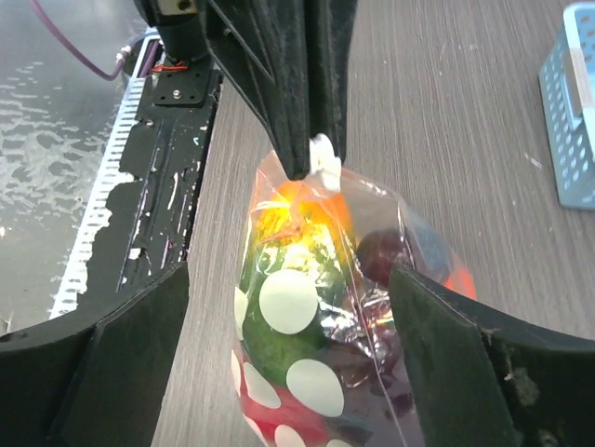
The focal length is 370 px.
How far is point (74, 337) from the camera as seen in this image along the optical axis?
75mm

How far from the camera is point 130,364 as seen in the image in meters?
0.097

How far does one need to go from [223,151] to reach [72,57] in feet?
1.013

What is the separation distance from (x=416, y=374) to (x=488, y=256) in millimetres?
287

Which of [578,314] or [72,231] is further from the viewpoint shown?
[72,231]

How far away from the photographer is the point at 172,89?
1.587 ft

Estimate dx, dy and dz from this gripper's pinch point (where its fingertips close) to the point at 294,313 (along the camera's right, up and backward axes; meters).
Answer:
(0.003, -0.021, -0.015)

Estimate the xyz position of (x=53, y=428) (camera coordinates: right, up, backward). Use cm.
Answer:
(-4.6, -3.9, -7.0)

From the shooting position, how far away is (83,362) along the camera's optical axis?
0.076 meters

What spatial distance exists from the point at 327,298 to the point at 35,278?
1.220ft

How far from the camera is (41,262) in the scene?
1.305ft

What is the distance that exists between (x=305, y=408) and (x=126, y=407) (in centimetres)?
9.4

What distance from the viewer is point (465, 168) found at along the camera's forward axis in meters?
0.404

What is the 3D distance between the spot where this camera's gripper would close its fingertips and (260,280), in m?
0.031

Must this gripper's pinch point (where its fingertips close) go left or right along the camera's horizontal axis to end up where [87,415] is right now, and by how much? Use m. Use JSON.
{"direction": "left", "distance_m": 0.042}

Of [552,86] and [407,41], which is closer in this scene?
[552,86]

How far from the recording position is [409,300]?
0.124 m

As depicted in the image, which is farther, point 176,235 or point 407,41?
point 407,41

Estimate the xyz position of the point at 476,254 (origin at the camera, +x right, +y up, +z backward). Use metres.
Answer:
(0.183, -0.027, -0.362)

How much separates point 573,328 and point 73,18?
0.786 meters

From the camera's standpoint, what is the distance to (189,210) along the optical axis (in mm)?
411

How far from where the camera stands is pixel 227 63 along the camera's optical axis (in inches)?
6.36

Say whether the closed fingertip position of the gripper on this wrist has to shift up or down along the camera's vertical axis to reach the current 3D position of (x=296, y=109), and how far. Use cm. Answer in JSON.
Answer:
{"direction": "up", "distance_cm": 6.1}

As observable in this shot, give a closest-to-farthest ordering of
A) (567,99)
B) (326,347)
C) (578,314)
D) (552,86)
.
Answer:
(326,347) < (578,314) < (567,99) < (552,86)

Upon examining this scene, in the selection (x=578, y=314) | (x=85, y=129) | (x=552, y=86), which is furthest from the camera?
(x=85, y=129)

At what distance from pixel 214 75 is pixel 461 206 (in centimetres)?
35.6

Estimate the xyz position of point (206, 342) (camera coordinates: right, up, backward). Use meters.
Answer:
(-0.082, -0.109, -0.348)
